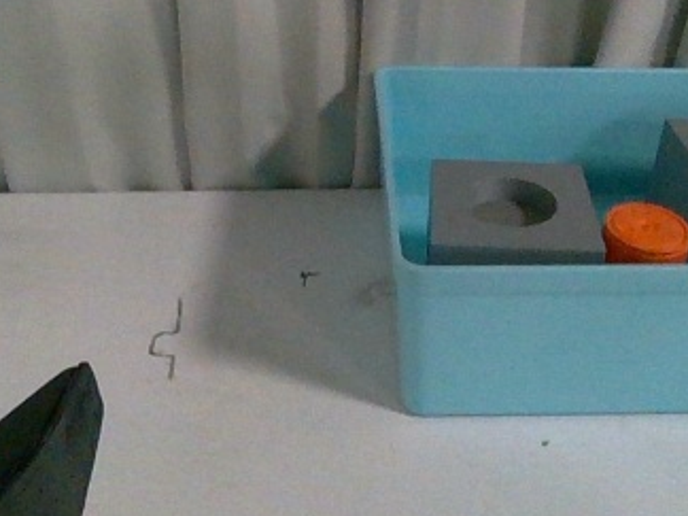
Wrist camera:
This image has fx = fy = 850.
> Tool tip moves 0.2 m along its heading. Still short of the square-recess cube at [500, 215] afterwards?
yes
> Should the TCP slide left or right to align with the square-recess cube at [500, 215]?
right
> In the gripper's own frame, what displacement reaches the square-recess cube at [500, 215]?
0.075 m to the right, 0.174 m down and 0.323 m forward
